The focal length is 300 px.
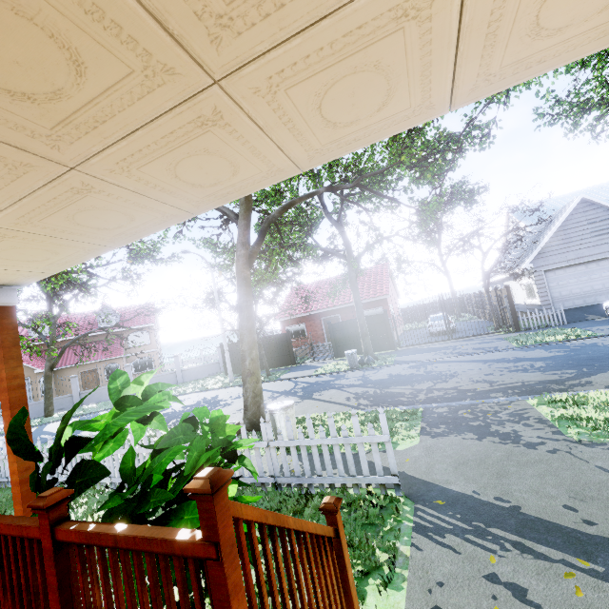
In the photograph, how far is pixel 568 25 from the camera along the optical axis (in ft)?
4.60

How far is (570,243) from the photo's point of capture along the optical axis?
17.4 meters

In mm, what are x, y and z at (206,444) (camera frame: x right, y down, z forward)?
(-968, 1379, 2992)

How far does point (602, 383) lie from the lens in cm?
721

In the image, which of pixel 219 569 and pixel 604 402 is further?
pixel 604 402

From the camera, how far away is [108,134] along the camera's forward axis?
1.50 meters

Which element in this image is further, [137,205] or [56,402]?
[56,402]

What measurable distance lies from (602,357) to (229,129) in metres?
12.4

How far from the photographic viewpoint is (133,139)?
1.57 meters

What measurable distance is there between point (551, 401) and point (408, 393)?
3.73 metres

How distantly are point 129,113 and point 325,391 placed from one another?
11.8m

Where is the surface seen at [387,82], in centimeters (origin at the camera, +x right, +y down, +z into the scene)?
(42, -111, 153)

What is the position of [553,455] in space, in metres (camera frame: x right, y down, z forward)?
(3.67, 2.23, 4.49)

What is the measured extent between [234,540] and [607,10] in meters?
2.82

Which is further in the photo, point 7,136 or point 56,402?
point 56,402

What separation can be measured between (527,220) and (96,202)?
105 feet

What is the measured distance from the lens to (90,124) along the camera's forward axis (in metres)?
1.41

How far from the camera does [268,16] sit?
3.59ft

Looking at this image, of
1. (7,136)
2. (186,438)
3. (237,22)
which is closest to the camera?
(237,22)

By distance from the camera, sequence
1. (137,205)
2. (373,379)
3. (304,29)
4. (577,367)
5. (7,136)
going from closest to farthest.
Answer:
(304,29), (7,136), (137,205), (577,367), (373,379)

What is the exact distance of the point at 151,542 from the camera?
51.2 inches

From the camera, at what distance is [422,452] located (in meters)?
5.38

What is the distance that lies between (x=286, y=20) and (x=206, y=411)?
3166 mm
